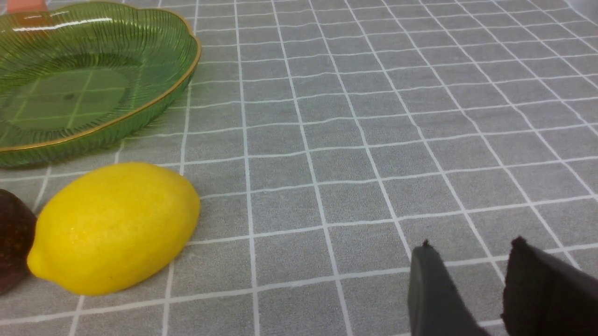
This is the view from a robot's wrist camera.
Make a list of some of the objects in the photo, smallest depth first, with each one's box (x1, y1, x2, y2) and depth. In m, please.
1. yellow lemon: [27, 162, 200, 295], 0.211 m
2. dark brown round fruit: [0, 189, 36, 295], 0.233 m
3. green glass bowl: [0, 2, 201, 168], 0.410 m

